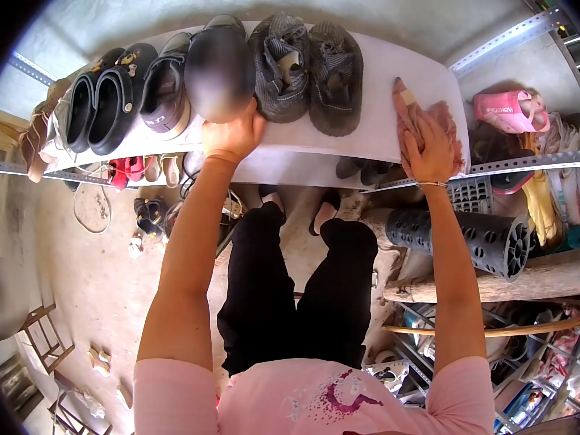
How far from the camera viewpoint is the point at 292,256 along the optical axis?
3.308 ft

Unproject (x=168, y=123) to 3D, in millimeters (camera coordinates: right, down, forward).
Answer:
(-185, -145, 282)

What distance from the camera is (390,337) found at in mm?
1104

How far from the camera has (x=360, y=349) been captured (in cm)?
50.5

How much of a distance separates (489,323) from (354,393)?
123.1 centimetres

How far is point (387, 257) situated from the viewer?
110.1cm

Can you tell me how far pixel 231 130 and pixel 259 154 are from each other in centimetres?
55.6

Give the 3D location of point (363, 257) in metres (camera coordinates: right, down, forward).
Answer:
(0.197, 0.106, 0.573)

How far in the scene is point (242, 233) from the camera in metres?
0.567

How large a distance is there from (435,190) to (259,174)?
64.0 cm

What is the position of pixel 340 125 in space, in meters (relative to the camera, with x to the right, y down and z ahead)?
(0.075, -0.142, 0.316)

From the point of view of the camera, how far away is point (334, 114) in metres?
0.308

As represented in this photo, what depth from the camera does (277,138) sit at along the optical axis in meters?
0.353

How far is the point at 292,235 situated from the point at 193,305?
83.5 cm

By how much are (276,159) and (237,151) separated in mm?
531

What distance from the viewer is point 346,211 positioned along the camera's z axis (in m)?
1.004

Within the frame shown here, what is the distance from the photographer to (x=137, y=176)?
2.524 feet
